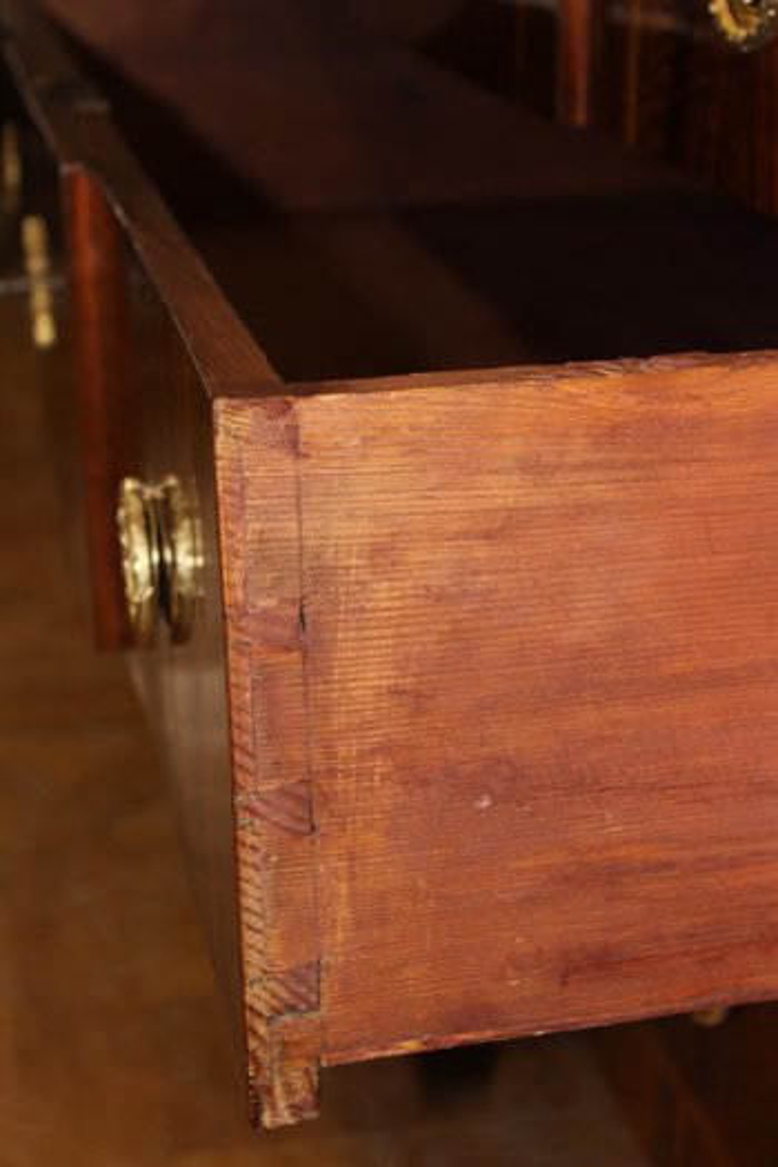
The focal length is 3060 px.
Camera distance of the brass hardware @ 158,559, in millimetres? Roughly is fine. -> 1053
